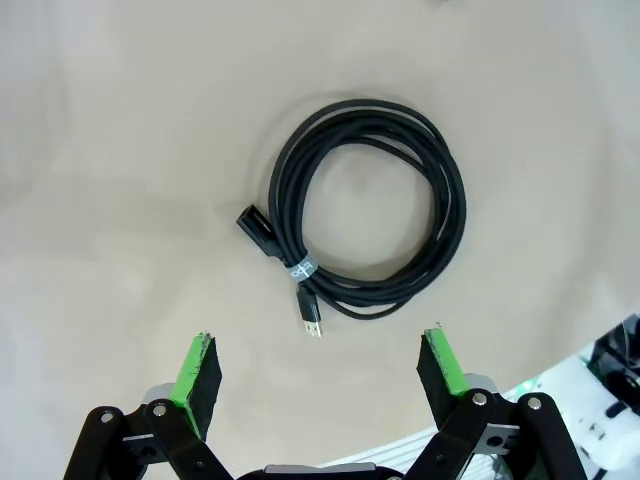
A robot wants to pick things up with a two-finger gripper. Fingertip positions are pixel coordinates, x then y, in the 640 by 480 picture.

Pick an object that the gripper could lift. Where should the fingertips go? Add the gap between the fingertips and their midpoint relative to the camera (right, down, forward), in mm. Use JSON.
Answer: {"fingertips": [[257, 284], [348, 240]], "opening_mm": 65, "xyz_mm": [-11, 10, 234]}

